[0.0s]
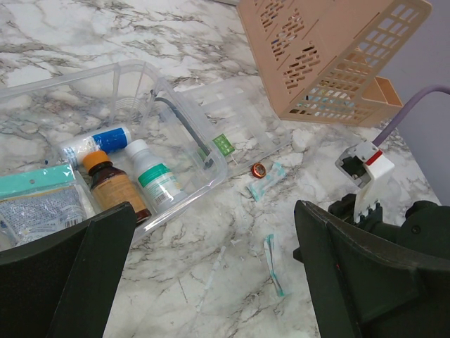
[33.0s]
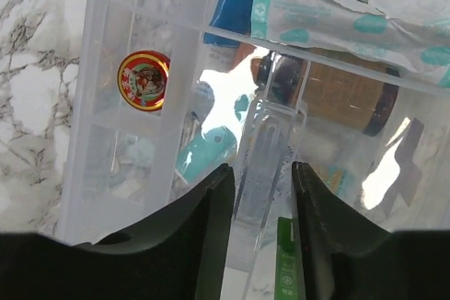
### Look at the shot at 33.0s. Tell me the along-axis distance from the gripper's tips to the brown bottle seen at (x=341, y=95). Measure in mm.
~85 millimeters

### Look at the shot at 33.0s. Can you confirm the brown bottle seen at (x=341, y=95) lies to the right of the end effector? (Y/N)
Y

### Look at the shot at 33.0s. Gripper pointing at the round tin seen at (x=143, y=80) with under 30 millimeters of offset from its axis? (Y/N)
N

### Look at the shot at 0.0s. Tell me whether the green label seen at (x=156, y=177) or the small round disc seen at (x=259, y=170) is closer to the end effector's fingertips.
The green label

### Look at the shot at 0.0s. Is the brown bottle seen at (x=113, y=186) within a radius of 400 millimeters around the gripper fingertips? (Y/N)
Y

